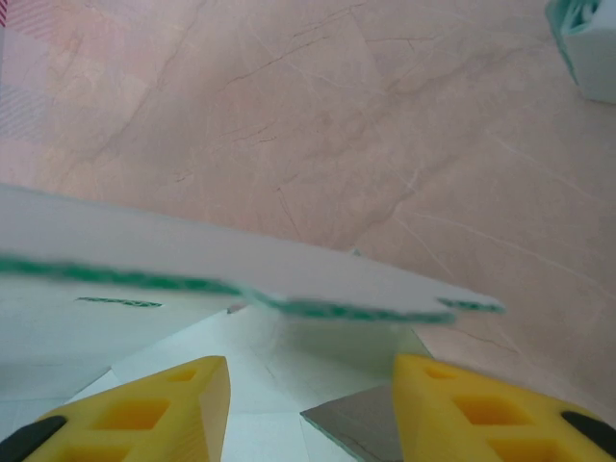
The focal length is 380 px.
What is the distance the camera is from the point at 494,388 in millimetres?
71

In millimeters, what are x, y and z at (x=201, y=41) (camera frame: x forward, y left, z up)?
(213, 58, 108)

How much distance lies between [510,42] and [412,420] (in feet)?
0.346

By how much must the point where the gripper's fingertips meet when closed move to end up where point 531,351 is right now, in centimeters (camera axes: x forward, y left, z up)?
(0.8, -6.0, 0.3)

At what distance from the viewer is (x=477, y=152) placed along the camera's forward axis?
11.3 cm

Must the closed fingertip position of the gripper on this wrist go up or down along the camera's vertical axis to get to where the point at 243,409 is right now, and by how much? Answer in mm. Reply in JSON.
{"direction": "down", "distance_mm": 31}

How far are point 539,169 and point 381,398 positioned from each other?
87 mm

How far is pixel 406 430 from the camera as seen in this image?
82 mm

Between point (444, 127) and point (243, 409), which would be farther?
point (243, 409)

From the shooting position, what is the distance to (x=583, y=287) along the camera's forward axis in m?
0.094

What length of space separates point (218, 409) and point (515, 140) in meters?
0.105

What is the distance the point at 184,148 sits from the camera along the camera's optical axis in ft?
0.715

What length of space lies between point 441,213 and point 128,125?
0.234m

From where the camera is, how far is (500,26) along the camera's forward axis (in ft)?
0.362

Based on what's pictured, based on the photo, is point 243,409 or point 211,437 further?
point 243,409

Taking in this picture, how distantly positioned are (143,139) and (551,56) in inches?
9.03

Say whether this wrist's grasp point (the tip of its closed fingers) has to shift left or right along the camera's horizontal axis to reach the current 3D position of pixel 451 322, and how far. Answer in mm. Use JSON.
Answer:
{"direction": "right", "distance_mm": 42}

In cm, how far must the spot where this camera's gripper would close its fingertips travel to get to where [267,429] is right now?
6.8

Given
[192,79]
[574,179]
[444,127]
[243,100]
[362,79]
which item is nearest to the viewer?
[574,179]

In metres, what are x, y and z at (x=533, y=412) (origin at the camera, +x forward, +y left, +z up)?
(0.063, -0.039, -0.030)

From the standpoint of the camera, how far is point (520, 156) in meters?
0.105

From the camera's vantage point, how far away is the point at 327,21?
15.3cm

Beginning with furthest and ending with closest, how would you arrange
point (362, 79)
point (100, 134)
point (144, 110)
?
1. point (100, 134)
2. point (144, 110)
3. point (362, 79)

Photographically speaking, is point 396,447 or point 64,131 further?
point 64,131

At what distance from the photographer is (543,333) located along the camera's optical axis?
0.326 ft

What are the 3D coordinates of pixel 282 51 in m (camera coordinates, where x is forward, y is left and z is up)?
(0.169, 0.009, 0.081)

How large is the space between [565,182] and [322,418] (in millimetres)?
113
